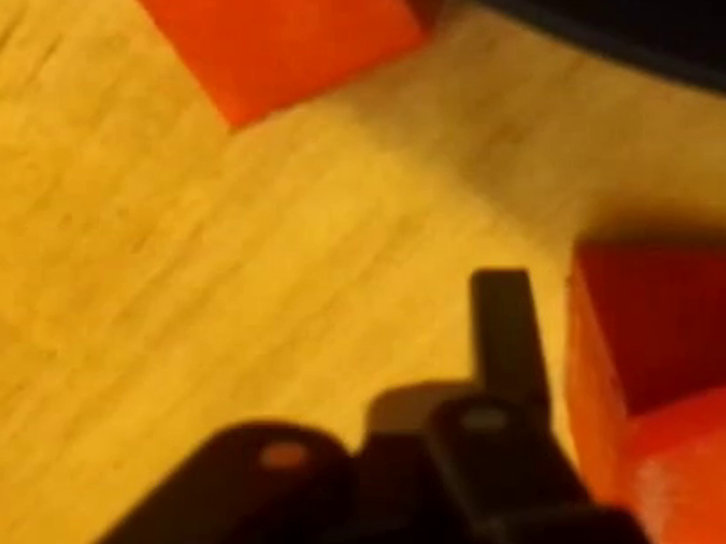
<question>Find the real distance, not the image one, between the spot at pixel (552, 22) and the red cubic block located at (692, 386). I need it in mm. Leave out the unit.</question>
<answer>81</answer>
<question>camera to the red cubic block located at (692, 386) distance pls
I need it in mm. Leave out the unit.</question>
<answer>172</answer>
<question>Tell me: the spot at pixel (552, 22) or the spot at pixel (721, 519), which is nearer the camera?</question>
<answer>spot at pixel (552, 22)</answer>
